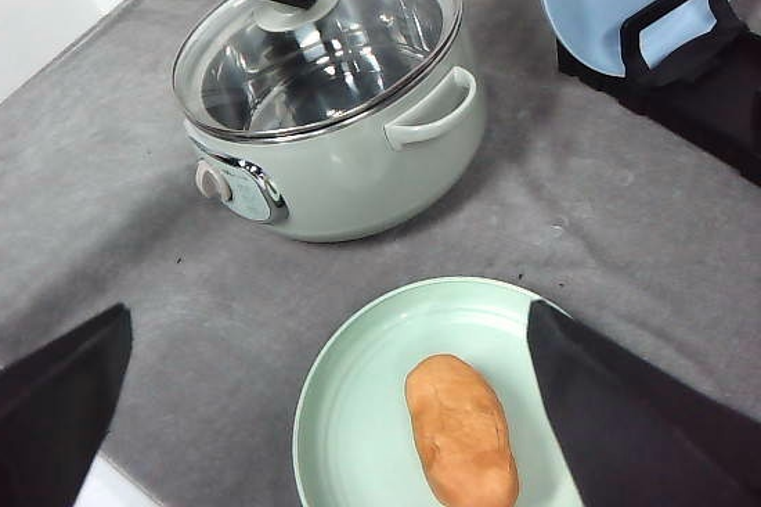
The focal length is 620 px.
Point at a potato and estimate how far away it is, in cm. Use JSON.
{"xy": [462, 427], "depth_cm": 34.0}
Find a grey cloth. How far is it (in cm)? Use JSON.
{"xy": [85, 202], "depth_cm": 67.2}
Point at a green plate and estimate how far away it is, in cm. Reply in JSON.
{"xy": [354, 410], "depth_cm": 41.4}
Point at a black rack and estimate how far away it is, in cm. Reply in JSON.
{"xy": [678, 49], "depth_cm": 52.4}
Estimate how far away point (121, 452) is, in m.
0.457
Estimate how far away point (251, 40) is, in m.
0.552
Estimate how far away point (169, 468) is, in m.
0.436
